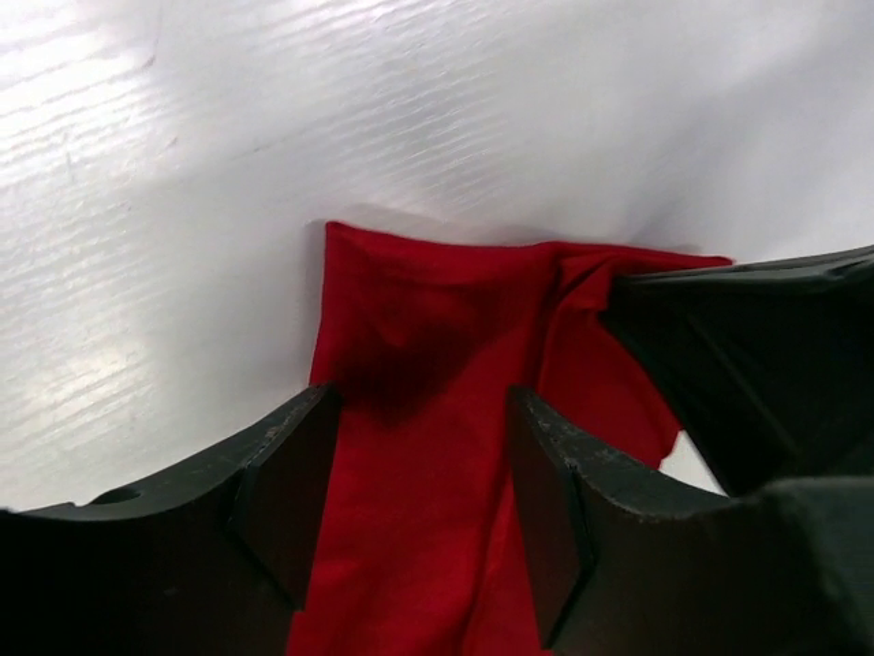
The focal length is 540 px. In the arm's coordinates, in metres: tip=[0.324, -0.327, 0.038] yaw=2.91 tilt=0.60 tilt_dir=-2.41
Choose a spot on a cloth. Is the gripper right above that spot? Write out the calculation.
Cloth: pixel (432, 327)
Going straight down, the gripper lands at: (397, 362)
Offset right in the image ~ 0.011 m
Offset up in the image ~ 0.010 m
Image right, in the arm's axes = (cos(yaw), sin(yaw)) = (cos(2.91), sin(2.91)) = (-0.973, 0.230)
Image up, in the arm's axes = (-sin(yaw), cos(yaw)) = (-0.230, -0.973)
Move = offset right * image right + offset up * image up = 0.011 * (-0.973, 0.230) + 0.010 * (-0.230, -0.973) = (-0.013, -0.007) m
Target = tip + move = (0.324, -0.327) + (-0.013, -0.007) = (0.311, -0.334) m
Length of the move = sqrt((-0.013)**2 + (-0.007)**2) = 0.015 m
Lined up (within 0.02 m)? 0.015 < 0.02, so yes
